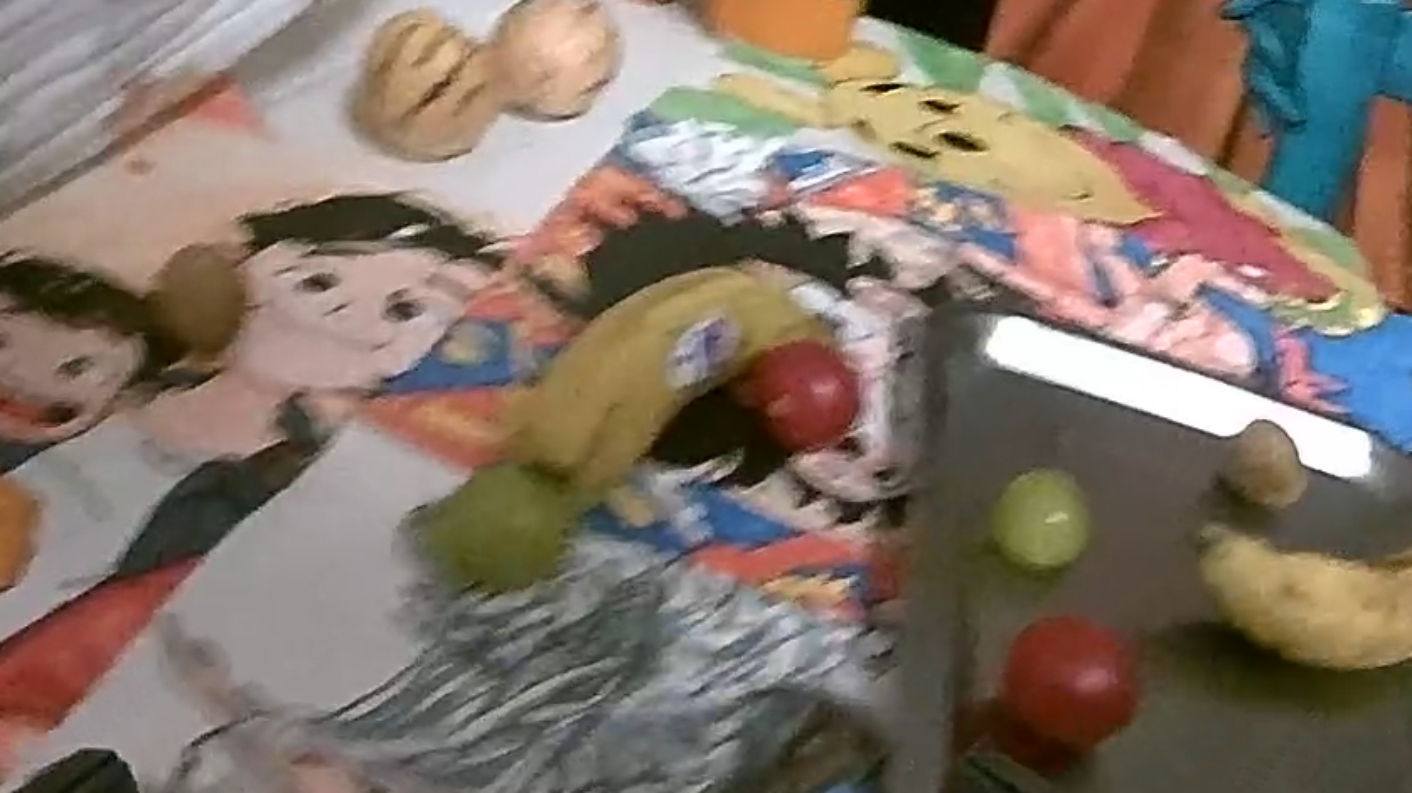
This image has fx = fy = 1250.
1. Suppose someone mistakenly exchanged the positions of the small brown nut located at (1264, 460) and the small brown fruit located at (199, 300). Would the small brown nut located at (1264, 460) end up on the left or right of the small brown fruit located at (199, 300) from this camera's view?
left
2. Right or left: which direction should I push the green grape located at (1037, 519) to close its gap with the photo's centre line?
left
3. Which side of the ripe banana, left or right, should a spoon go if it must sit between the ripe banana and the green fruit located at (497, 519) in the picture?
left
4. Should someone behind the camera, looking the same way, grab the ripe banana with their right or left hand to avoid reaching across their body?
right
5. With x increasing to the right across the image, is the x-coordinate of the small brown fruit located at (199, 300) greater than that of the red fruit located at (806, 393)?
no
